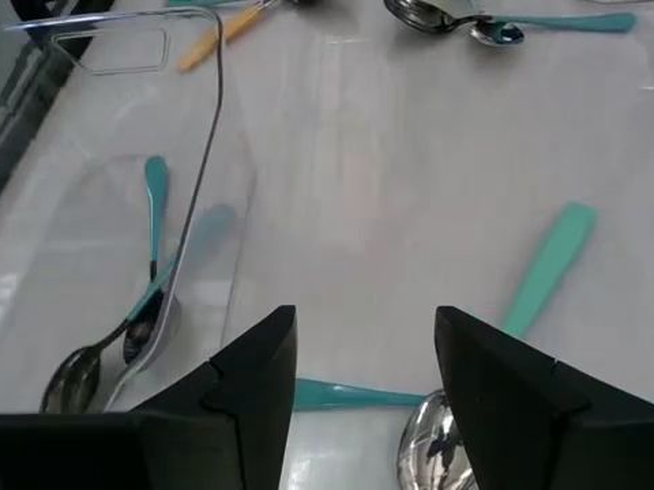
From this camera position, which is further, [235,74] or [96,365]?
[235,74]

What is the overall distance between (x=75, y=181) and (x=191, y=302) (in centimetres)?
15.5

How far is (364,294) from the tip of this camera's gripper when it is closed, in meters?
0.150

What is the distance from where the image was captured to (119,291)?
0.280 meters

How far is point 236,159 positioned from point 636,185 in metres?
0.268

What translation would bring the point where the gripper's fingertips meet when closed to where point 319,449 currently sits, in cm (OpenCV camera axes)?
(-1.4, 8.2, 10.9)

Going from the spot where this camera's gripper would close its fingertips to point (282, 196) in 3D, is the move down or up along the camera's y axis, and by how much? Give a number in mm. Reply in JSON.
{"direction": "up", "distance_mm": 54}

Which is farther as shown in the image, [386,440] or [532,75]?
[532,75]

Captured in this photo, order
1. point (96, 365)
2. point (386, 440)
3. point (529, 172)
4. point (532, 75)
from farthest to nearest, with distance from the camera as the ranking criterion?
point (532, 75) > point (529, 172) > point (96, 365) > point (386, 440)

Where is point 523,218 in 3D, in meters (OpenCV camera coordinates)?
(0.121, -0.016, 0.272)

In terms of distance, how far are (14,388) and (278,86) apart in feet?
0.925

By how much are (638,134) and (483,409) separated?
297 millimetres

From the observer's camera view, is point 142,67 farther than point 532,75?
Yes

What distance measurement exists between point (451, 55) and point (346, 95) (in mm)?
93

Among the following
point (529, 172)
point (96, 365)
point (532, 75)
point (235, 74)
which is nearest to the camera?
point (96, 365)

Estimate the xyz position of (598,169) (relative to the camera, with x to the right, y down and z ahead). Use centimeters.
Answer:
(17.5, -4.9, 28.3)

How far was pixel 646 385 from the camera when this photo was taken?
0.214m

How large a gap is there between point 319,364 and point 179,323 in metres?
0.089

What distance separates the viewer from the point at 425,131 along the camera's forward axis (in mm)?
320

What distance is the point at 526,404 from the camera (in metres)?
0.067

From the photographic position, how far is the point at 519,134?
306 mm

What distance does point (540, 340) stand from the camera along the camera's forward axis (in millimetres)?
232

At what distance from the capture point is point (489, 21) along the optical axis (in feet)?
1.179

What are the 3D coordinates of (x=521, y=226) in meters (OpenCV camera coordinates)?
(0.118, -0.011, 0.269)

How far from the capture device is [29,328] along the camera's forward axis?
10.80 inches

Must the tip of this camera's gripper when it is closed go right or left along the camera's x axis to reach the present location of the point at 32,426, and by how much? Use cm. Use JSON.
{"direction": "left", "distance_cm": 3.4}

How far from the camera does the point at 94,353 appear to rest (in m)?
0.253
